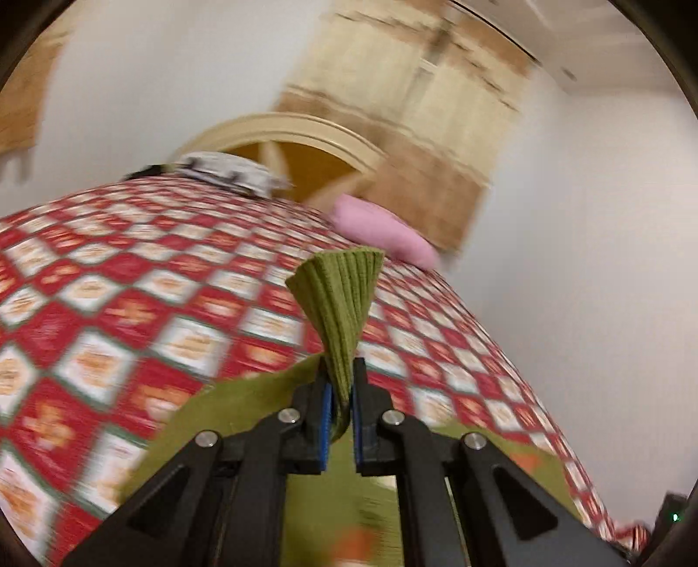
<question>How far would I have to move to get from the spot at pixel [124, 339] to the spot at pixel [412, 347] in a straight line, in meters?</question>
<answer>~0.494m</answer>
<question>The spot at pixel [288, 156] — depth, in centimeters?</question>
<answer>It's about 137.5cm away.</answer>
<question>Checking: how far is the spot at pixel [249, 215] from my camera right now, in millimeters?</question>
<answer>867mm.</answer>
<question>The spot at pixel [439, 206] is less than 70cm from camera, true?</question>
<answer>nope</answer>
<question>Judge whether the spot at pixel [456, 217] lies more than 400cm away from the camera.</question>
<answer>nope</answer>
